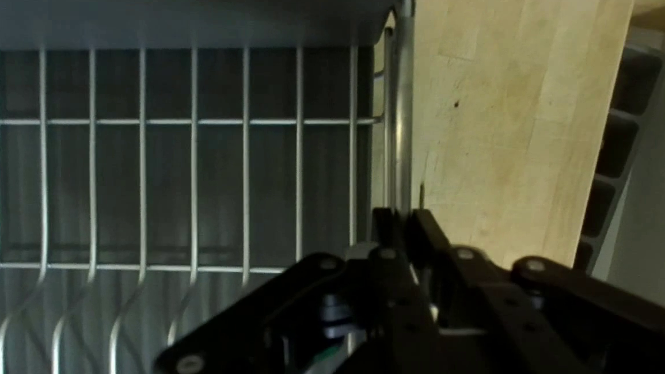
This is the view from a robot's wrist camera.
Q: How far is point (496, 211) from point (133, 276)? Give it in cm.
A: 23.4 centimetres
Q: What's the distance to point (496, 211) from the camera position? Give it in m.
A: 0.282 metres
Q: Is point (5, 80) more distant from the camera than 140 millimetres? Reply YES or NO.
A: YES
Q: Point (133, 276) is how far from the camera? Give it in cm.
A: 25.3 centimetres
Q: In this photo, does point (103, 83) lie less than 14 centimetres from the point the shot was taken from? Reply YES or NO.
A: NO
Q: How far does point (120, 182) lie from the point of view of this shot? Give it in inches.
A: 9.8 inches
